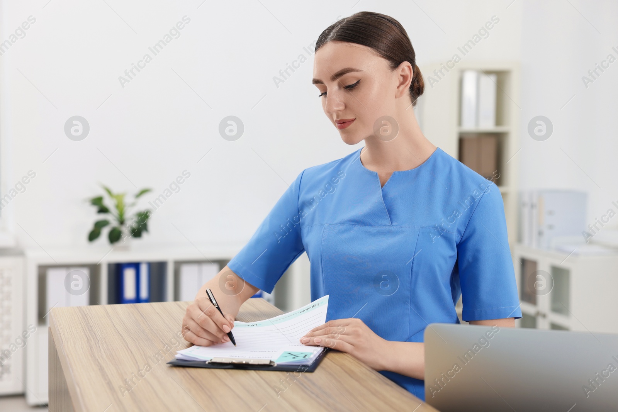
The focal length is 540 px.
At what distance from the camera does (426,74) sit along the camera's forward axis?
3.48m

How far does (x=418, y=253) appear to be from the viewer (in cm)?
109

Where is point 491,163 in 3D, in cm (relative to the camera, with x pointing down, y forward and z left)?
(-27, 340, -116)

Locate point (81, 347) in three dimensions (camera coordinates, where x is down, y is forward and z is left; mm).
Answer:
(238, 900, 382)

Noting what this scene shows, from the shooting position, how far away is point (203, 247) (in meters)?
3.05

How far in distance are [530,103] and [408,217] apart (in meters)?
2.76

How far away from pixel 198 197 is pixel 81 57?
993 mm

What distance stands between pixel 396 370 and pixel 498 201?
420mm

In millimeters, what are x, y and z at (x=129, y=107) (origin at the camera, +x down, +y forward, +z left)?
(-553, 3020, 1008)

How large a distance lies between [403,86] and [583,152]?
2.57m

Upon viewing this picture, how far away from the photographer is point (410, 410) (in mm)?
668

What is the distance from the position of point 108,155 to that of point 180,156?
1.29ft

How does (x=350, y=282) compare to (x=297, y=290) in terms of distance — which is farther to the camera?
(x=297, y=290)

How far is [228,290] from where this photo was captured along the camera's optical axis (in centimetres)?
120

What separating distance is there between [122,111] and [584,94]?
276 centimetres

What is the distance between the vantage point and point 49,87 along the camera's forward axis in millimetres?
2877

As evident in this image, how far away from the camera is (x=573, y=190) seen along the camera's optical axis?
3244 mm

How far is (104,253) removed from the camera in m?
2.75

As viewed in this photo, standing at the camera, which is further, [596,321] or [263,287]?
[596,321]

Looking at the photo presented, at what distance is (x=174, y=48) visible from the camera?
3092 millimetres

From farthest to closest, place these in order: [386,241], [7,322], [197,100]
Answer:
[197,100] > [7,322] > [386,241]

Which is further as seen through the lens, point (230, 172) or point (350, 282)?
point (230, 172)

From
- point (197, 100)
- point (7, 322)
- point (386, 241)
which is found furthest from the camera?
point (197, 100)
